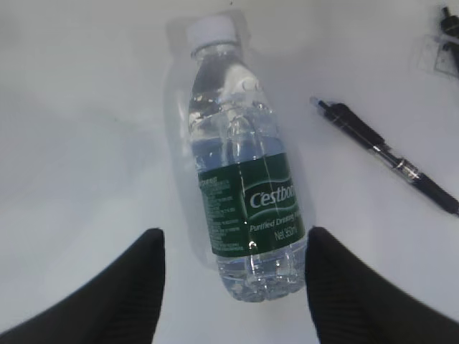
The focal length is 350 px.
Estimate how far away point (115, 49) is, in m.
0.26
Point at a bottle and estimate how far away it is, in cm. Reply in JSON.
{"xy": [251, 206], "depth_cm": 20.3}
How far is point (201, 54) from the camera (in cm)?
22.6
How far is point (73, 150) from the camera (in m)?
0.25
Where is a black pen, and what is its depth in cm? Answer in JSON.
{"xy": [338, 114], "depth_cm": 26.3}
